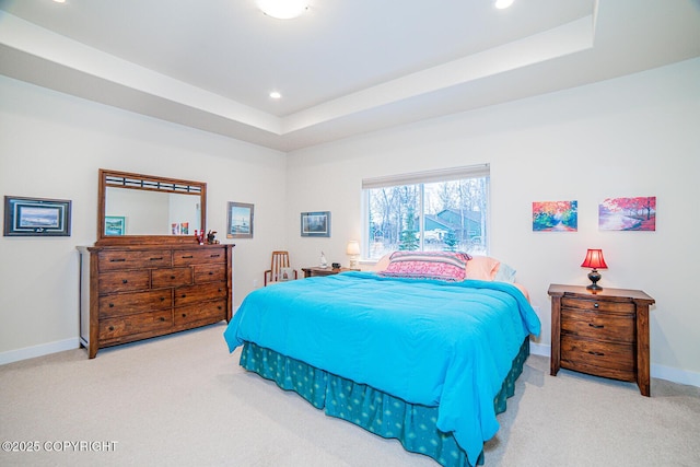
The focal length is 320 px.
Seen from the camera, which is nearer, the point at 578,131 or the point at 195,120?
the point at 578,131

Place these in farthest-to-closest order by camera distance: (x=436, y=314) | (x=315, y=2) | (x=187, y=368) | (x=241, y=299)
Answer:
(x=241, y=299), (x=187, y=368), (x=315, y=2), (x=436, y=314)

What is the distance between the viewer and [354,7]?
2406 millimetres

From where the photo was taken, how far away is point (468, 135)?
146 inches

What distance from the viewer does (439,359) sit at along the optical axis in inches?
64.0

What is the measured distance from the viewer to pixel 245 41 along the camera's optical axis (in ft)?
9.21

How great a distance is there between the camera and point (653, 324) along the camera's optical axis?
2.77 meters

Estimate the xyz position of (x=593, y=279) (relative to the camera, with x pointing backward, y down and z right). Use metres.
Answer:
(-2.80, 0.40, 2.13)

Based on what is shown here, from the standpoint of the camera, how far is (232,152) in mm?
4828

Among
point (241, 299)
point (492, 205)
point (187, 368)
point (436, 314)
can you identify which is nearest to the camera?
point (436, 314)

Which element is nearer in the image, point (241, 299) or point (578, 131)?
point (578, 131)

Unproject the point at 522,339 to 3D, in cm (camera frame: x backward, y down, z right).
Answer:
(-246, 81, 132)

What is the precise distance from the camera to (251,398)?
2.36 metres

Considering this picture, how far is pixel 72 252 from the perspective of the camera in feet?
11.1

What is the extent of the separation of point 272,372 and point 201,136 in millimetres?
3418

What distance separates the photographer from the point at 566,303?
2.72 meters

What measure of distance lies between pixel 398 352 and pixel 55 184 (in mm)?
3777

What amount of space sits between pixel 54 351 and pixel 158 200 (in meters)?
1.88

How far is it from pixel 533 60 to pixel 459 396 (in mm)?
2739

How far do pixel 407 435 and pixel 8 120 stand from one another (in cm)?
430

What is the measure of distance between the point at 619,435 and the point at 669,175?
2186 millimetres

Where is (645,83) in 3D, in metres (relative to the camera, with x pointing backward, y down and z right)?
(-2.82, -1.32, 2.60)
